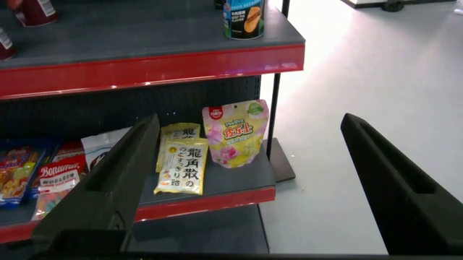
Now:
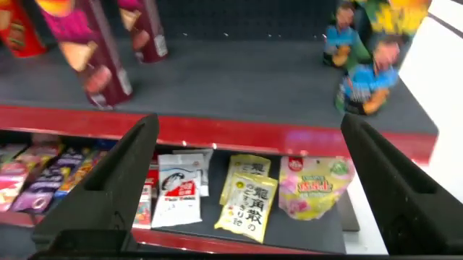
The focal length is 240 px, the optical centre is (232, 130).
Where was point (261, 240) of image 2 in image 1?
[200, 192]
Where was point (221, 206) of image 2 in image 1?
[158, 173]
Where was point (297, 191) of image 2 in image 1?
[224, 139]
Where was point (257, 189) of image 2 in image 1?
[190, 150]
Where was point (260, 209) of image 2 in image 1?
[195, 166]
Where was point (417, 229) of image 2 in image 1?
on the gripper
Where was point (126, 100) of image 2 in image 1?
[9, 57]
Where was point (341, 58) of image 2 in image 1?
out of view
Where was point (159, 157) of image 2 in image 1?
[82, 140]
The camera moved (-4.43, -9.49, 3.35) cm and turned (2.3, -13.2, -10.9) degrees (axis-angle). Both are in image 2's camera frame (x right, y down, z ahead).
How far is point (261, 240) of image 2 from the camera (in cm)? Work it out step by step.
Match in image 1: (200, 192)
Lens distortion: small
With the camera's turn undone = (200, 192) rotated by (-2.3, 13.2, 10.9) degrees = (243, 200)
Shift in y = 200 - 240 = -40 px
Pixels from centre = 200 - 130 = 70 px
Depth = (focal length × move down - pixels from centre × move ahead) / shift = (240 × (-9.49) - 70 × 3.35) / (-40) = (-2277.6 - 234.5) / (-40) = -2512.1 / (-40) = 62.8 cm
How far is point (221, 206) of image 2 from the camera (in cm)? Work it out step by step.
Match in image 1: (158, 173)
Lens distortion: small
With the camera's turn undone = (158, 173) rotated by (-2.3, 13.2, 10.9) degrees = (208, 172)
Shift in y = 172 - 206 = -34 px
Pixels from centre = 172 - 130 = 42 px
Depth = (focal length × move down - pixels from centre × move ahead) / shift = (240 × (-9.49) - 42 × 3.35) / (-34) = (-2277.6 - 140.7) / (-34) = -2418.3 / (-34) = 71.1 cm
